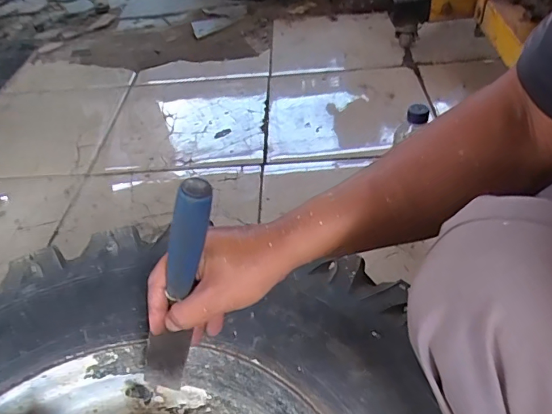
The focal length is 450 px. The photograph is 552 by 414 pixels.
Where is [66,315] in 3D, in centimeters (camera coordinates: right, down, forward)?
(-22.3, 11.6, 48.3)

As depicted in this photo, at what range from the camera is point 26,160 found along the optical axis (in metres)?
1.045

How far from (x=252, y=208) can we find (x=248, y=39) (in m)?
0.787

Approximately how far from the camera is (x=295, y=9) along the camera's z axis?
1612 mm

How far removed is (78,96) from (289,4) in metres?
0.826

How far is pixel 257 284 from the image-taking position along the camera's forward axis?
0.349 metres

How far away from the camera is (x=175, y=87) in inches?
51.37

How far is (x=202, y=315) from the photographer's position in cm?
34.4

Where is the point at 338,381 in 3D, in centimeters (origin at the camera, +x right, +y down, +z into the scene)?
(5.7, 15.9, 41.3)

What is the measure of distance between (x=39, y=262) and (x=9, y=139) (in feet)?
2.238

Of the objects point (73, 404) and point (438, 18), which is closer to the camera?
point (73, 404)

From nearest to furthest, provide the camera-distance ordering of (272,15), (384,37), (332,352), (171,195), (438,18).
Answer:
(332,352), (171,195), (438,18), (384,37), (272,15)

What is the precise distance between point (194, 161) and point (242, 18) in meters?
0.782

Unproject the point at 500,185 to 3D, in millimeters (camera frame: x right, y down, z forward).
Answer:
(168, -16, 339)

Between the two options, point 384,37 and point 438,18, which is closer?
point 438,18

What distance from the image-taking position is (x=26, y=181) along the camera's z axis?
99.3 cm

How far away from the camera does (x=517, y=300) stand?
0.209m

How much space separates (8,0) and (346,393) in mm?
2046

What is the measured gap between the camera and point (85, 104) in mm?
1249

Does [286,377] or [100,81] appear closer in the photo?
[286,377]

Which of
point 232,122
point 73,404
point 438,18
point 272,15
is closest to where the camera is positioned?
point 73,404

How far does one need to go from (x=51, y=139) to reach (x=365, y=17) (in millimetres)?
1049

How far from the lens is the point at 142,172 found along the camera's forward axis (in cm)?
96.4
